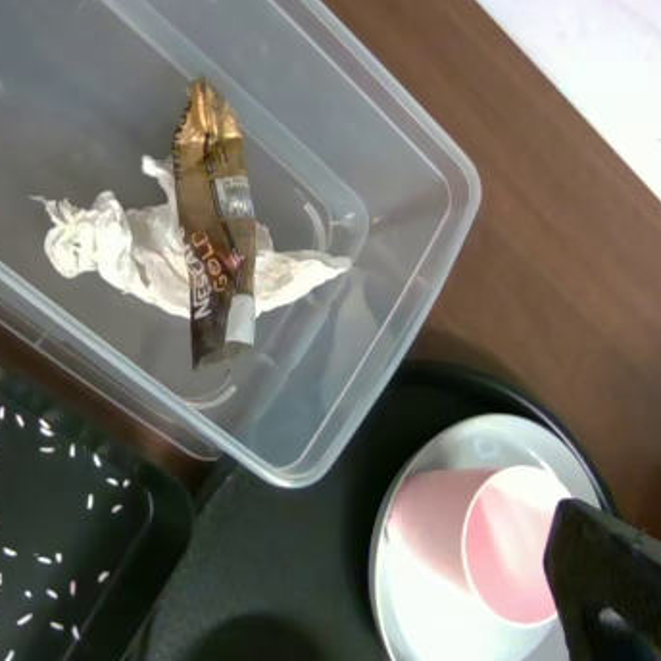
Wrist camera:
**How far apart are the fingertips and the tray seen at (118, 544)? Answer in inches. Tell me briefly.**
About 9.6 inches straight-line.

